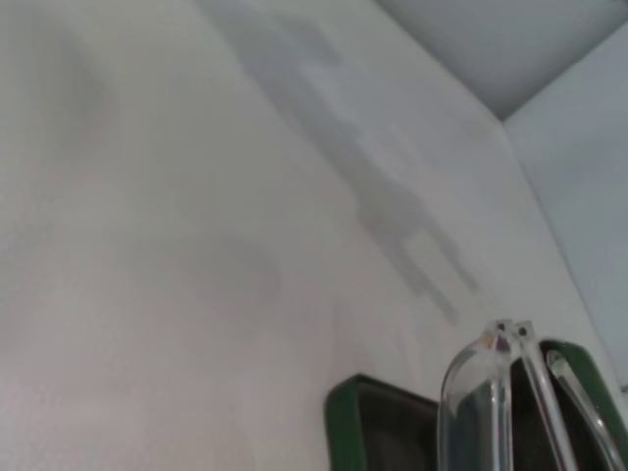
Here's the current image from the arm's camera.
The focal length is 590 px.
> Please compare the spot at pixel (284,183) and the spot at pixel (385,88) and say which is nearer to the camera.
spot at pixel (284,183)
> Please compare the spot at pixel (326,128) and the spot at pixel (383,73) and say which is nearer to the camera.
spot at pixel (326,128)
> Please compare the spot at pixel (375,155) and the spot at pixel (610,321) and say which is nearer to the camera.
spot at pixel (375,155)
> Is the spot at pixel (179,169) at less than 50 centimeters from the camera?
yes
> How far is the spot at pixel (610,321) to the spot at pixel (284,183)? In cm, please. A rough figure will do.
36
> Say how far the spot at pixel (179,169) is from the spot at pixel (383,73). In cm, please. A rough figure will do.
33
